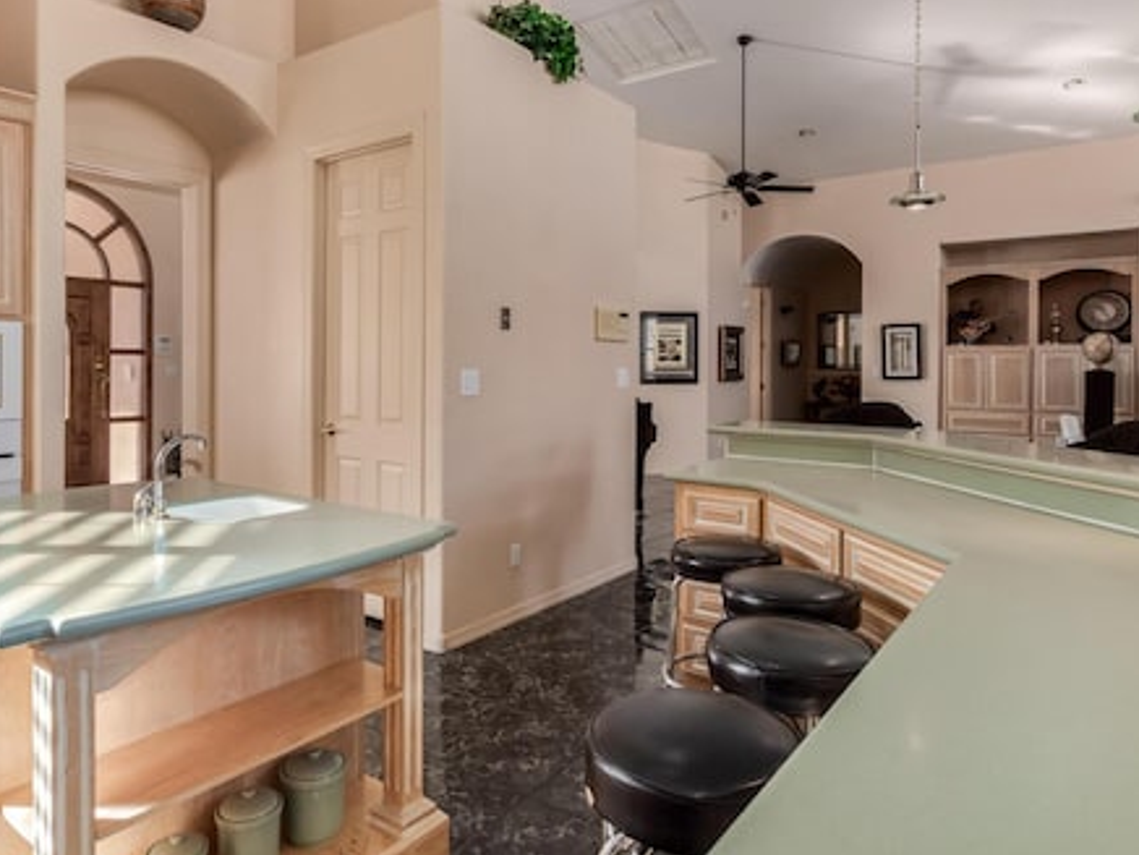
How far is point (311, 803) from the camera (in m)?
1.849
